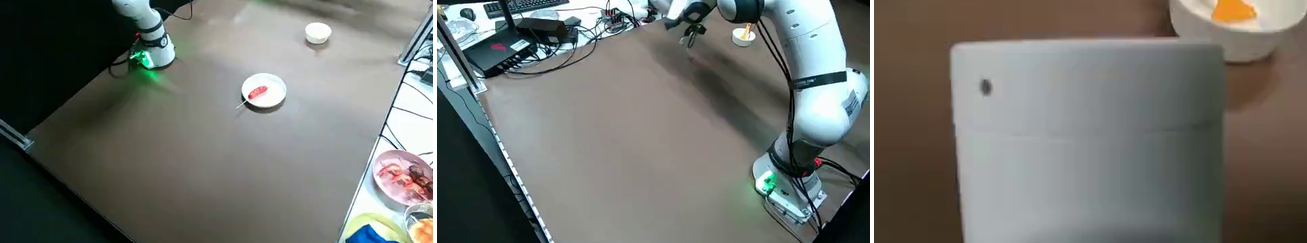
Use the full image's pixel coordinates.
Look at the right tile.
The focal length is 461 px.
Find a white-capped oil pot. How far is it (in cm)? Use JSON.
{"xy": [1088, 189], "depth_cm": 8.1}
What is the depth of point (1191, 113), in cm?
8.5
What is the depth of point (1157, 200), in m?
0.085
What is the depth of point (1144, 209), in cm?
8.5
